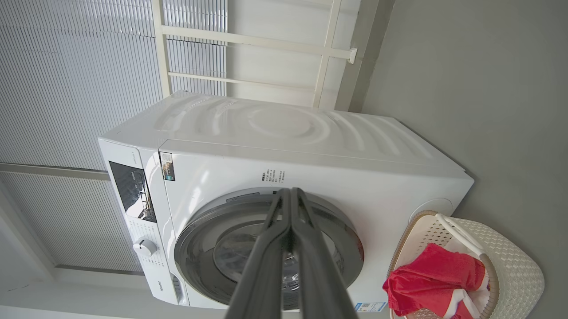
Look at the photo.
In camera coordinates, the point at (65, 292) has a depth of 207.3 centimeters.
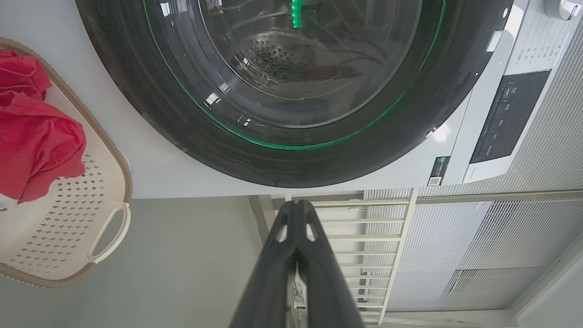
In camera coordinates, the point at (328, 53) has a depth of 38.3 centimeters.
